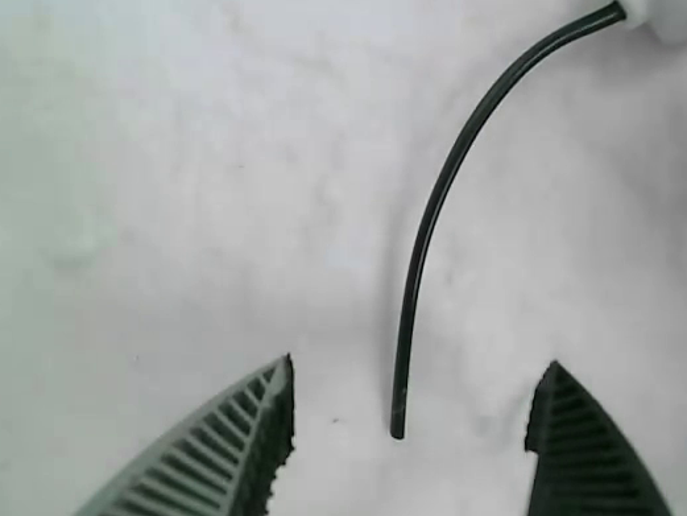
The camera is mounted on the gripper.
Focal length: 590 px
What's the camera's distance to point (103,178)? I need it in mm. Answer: It's about 168 mm away.
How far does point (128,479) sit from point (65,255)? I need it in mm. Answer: My estimate is 97 mm.
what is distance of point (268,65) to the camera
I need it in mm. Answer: Maybe 165 mm.
